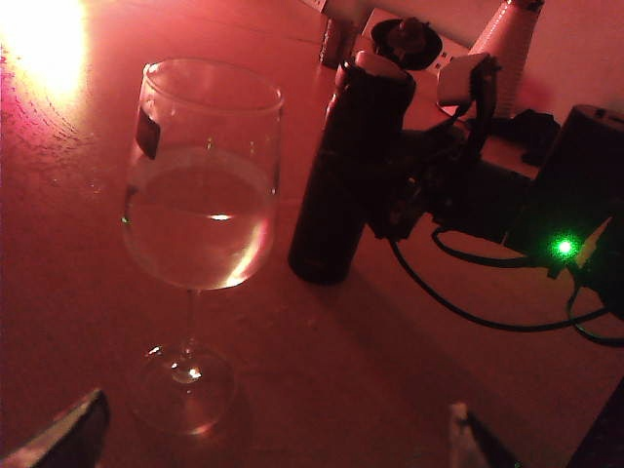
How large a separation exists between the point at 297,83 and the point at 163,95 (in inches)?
30.62

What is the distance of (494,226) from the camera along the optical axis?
0.335m

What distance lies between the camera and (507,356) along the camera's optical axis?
0.423 meters

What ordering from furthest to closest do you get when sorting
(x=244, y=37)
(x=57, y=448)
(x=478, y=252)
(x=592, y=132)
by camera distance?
(x=244, y=37)
(x=478, y=252)
(x=592, y=132)
(x=57, y=448)

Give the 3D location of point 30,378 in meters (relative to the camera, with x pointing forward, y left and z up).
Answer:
(0.301, 0.196, -0.097)

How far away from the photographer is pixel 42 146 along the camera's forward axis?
1.707ft

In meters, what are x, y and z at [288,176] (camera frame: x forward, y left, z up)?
(0.599, 0.044, 0.079)

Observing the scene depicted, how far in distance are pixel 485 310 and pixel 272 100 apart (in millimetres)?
358

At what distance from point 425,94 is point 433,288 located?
70.1 centimetres

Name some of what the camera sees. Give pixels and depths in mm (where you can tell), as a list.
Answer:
- cup (346, 186): 373 mm
- glass (200, 215)

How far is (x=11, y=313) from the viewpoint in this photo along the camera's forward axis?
33.7 cm

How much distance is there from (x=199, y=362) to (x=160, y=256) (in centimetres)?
16.0

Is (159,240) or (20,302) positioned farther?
(20,302)

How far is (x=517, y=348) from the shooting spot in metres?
0.434

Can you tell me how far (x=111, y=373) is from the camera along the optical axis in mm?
316

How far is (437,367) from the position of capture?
391 millimetres

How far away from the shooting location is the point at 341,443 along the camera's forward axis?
1.032 feet

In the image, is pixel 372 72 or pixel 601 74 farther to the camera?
pixel 601 74
